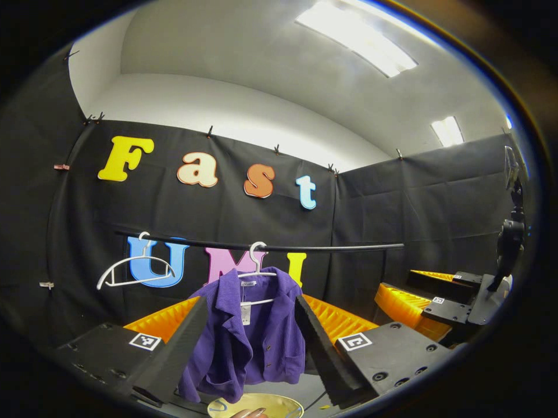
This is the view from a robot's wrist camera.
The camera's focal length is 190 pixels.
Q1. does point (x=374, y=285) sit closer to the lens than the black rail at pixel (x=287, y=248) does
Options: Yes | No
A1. No

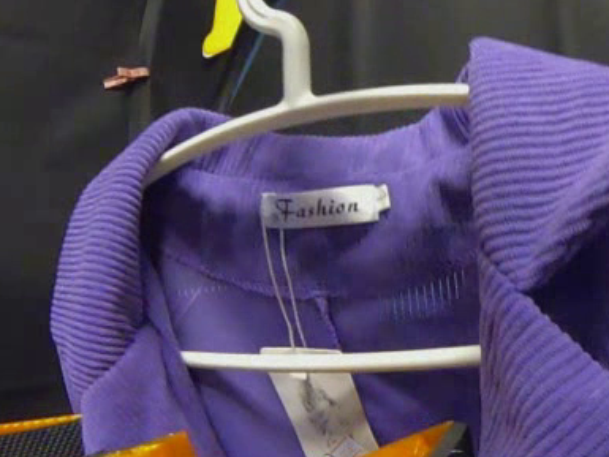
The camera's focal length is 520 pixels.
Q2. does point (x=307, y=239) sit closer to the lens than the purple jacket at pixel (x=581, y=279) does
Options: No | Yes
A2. No

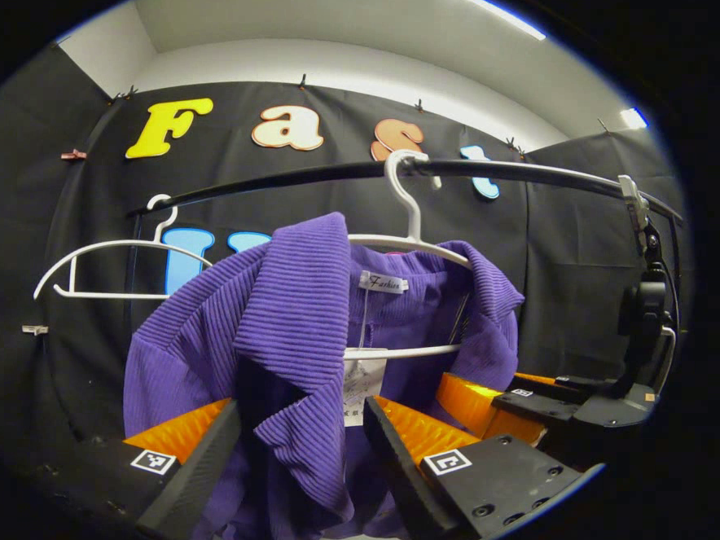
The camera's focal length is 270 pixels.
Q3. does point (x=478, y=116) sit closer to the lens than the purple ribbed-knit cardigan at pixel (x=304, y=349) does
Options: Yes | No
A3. No

